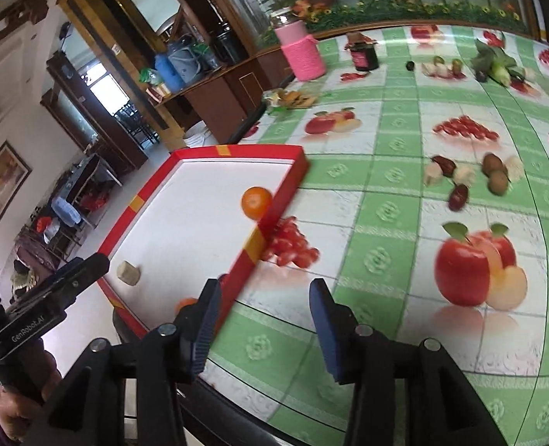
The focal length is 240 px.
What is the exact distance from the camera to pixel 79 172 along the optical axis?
100.78 inches

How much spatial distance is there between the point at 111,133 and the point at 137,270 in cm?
364.0

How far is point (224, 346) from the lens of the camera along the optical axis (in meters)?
0.182

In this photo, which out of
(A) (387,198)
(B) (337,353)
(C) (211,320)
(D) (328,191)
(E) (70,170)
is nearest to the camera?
(B) (337,353)

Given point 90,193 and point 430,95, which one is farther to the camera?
point 90,193

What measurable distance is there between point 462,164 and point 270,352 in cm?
25.6

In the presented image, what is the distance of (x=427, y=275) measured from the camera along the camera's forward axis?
14.8 centimetres

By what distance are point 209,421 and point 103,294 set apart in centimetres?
207.8

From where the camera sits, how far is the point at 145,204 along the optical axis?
36.2cm

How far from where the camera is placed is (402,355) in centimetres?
6.7

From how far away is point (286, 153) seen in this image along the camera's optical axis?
0.279m

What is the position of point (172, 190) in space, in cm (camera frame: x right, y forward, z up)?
(-16.4, 36.0, 5.3)

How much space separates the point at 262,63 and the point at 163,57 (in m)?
0.730

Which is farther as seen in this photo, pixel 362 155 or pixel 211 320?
pixel 362 155

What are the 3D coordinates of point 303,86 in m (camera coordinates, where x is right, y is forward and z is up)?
(0.067, 0.468, 0.305)

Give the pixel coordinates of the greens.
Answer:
(495,62)

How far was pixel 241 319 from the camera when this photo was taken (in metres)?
0.193

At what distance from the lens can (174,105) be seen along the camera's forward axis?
5.919ft
